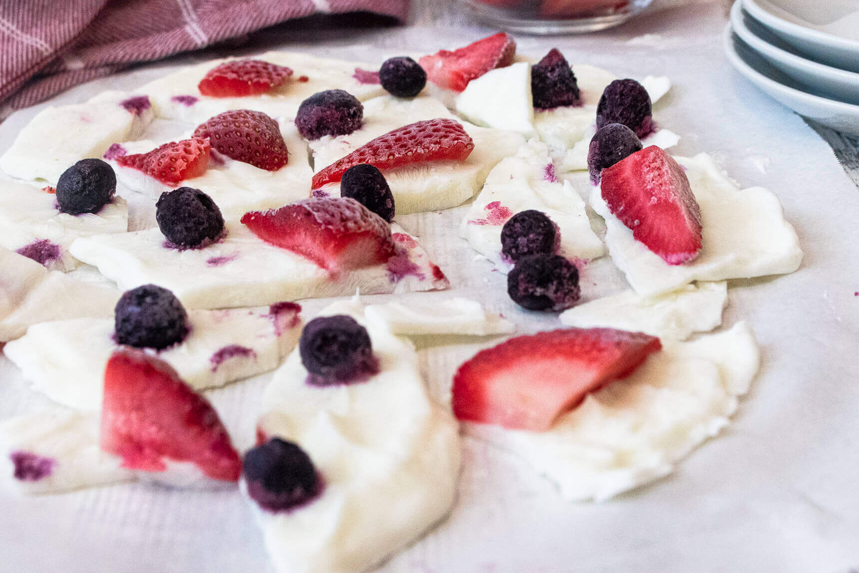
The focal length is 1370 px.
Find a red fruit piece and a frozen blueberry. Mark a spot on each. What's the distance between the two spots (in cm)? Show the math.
Red fruit piece: pixel (544, 373), depth: about 24.1 cm
Frozen blueberry: pixel (280, 475), depth: about 22.1 cm
Gap across the image: about 4.6 cm
Depth gap = 24.1 - 22.1 = 2.0 cm
Total distance = sqrt(gap across the image^2 + depth gap^2) = sqrt(4.6^2 + 2.0^2) = 5.0 cm
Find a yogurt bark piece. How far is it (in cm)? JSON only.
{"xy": [248, 270], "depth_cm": 27.9}
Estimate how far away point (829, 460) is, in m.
0.23
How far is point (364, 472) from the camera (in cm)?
22.7
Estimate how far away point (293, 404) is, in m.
0.24
